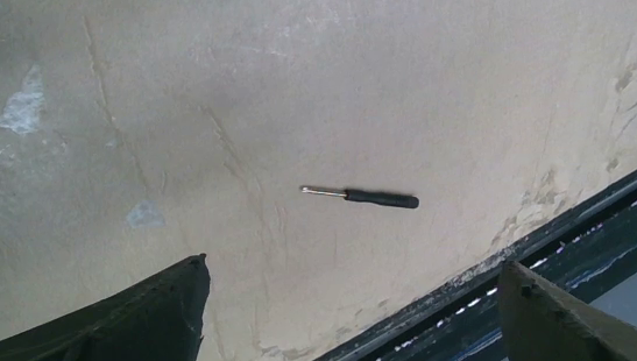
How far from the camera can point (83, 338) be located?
90 millimetres

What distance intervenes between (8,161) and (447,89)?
0.21m

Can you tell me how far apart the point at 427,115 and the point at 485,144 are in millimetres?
56

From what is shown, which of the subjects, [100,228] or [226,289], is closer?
[100,228]

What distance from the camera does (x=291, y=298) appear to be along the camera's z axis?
327mm

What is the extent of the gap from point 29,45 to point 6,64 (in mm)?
11

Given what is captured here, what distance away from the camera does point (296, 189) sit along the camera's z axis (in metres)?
0.28

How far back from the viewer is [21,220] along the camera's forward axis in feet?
0.77

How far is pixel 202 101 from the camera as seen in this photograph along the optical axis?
0.24 metres

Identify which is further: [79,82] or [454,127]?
[454,127]

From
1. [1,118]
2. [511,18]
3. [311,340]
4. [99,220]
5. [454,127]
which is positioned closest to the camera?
[1,118]

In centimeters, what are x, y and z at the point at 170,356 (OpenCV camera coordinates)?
(-3.4, 4.2, 12.3)

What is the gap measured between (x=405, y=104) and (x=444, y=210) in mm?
96

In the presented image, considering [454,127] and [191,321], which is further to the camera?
[454,127]

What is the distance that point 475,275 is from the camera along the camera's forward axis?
0.40 m

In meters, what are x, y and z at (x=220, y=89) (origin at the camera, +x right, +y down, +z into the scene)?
(-0.044, -0.042, 0.236)

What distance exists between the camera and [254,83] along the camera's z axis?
0.24 meters

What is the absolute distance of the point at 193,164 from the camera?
251mm

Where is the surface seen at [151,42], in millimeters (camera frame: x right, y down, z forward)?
(-67, -56, 214)

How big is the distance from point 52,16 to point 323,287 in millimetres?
213

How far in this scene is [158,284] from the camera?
0.12m

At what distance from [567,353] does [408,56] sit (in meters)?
0.20

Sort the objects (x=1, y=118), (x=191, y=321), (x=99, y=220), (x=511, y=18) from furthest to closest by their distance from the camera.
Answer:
(x=511, y=18) → (x=99, y=220) → (x=1, y=118) → (x=191, y=321)
